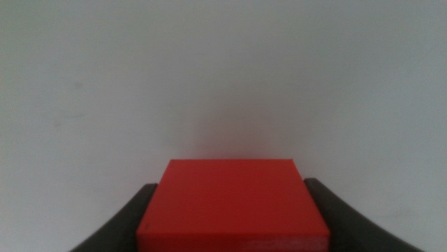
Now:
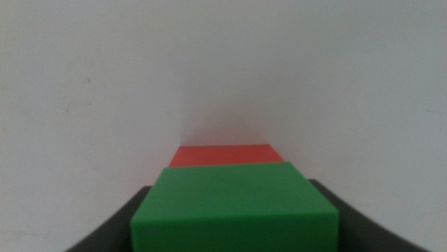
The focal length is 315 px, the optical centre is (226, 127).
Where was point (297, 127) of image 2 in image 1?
[344, 125]
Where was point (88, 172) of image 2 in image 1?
[92, 193]
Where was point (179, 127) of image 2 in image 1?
[195, 133]
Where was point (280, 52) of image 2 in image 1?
[320, 30]
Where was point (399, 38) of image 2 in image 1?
out of view
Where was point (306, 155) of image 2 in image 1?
[354, 158]
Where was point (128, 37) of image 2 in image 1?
[121, 24]
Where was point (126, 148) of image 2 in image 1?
[134, 162]
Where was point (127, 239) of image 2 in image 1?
on the gripper
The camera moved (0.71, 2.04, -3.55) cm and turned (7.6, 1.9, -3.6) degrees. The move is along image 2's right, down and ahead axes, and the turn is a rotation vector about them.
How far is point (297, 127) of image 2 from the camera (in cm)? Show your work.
In image 1: (344, 125)
Lens distortion: small
Without the rotation = (344, 125) rotated by (-7.6, -1.9, 3.6) degrees = (332, 174)
Disparity in y = 174 − 127 = 47 px
Pixels from centre = 174 − 127 = 47 px
Depth = (focal length × move down − pixels from centre × move ahead) ÷ disparity = (315 × 2.04 − 47 × (-3.55)) ÷ 47 = (642.6 − (-166.85)) ÷ 47 = 809.45 ÷ 47 = 17.2 cm
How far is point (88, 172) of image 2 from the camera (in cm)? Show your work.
In image 1: (92, 193)
Lens distortion: small
Without the rotation = (92, 193) rotated by (-7.6, -1.9, 3.6) degrees = (69, 230)
Disparity in y = 230 − 172 = 58 px
Pixels from centre = 230 − 127 = 103 px
Depth = (focal length × move down − pixels from centre × move ahead) ÷ disparity = (315 × 2.04 − 103 × (-3.55)) ÷ 58 = (642.6 − (-365.65)) ÷ 58 = 1008.25 ÷ 58 = 17.4 cm
